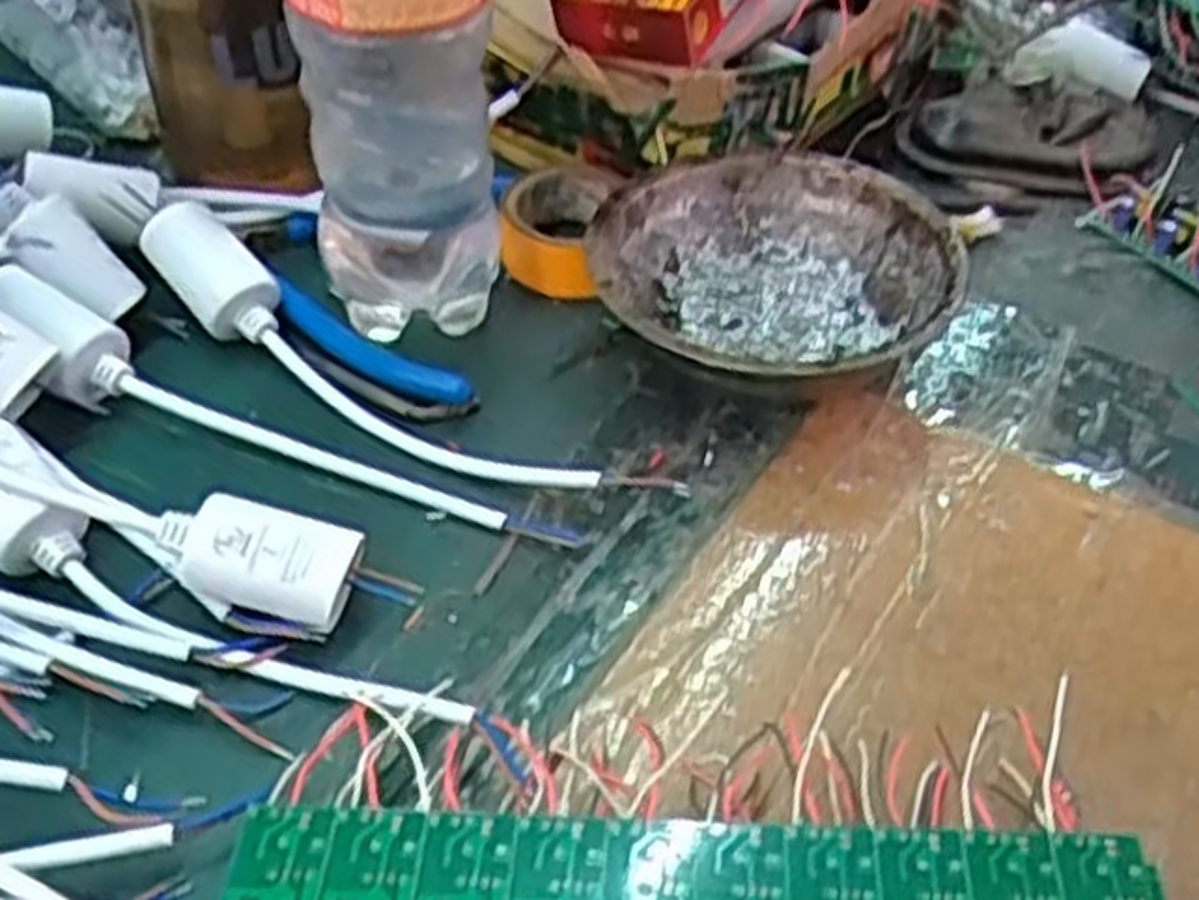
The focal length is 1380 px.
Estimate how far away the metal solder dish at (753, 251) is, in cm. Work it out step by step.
Edge pixels: (587, 263), (968, 263)
Physical size: about 13.3 cm
Size in pixels = 968 - 587 = 381 px
Distance from the camera = focal length * physical size / size in pixels = 1380 * 13.3 / 381 = 48.2 cm
